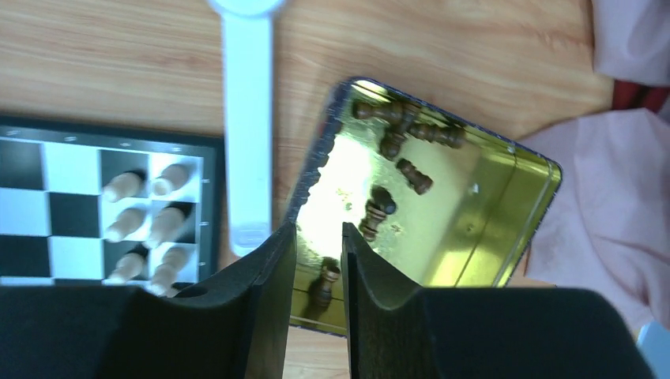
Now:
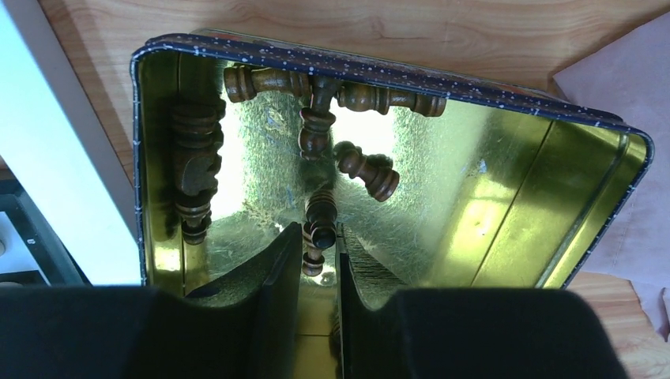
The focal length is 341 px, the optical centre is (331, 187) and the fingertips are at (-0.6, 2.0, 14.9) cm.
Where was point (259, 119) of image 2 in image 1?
[361, 134]
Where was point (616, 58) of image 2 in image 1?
[546, 138]
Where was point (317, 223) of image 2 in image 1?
[382, 199]
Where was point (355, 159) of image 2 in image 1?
[410, 166]
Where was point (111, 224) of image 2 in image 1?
[262, 176]
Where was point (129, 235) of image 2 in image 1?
[268, 186]
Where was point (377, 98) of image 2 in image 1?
[431, 132]
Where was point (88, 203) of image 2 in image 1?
[257, 160]
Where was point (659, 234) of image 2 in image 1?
[571, 242]
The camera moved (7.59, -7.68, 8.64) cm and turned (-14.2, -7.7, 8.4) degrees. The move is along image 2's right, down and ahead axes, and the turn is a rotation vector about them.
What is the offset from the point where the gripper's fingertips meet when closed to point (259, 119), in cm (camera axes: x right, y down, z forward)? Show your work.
In image 1: (361, 134)
Lens distortion: small
With the camera's turn undone = (361, 134) rotated by (14.2, 7.7, -8.4) degrees = (397, 32)
Disparity in x = 397 − 259 = 138 px
Pixels from centre = 397 − 331 = 66 px
Depth = (focal length × move right − pixels from centre × move ahead) ÷ disparity = (341 × 7.59 − 66 × 8.64) ÷ 138 = (2588.19 − 570.24) ÷ 138 = 2017.95 ÷ 138 = 14.6 cm
Right of the camera = (x − centre x) × depth ÷ focal length = (259 − 331) × 14.6 ÷ 341 = -3.1 cm
Down from the camera = (y − centre y) × depth ÷ focal length = (119 − 187) × 14.6 ÷ 341 = -2.9 cm
Offset = (right, down, depth) − fingertips = (-3.1, -2.9, 14.6) − (-0.6, 2.0, 14.9) = (-2.5, -4.9, -0.3) cm
Would closing now pinch that exact spot? no
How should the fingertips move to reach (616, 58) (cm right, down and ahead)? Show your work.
In image 1: (546, 138)
Lens distortion: small
With the camera's turn undone = (546, 138) rotated by (14.2, 7.7, -8.4) degrees = (622, -6)
Disparity in y = -6 − 58 = -64 px
Pixels from centre = -6 − 187 = -193 px
Depth = (focal length × move down − pixels from centre × move ahead) ÷ disparity = (341 × (-7.68) − (-193) × 8.64) ÷ (-64) = (-2618.88 − (-1667.52)) ÷ (-64) = -951.36 ÷ (-64) = 14.9 cm
Right of the camera ≈ 12.6 cm
Down from the camera ≈ -5.7 cm
Offset = (right, down, depth) − fingertips = (12.6, -5.7, 14.9) − (-0.6, 2.0, 14.9) = (13.2, -7.7, 0.0) cm
Would closing now pinch that exact spot? no
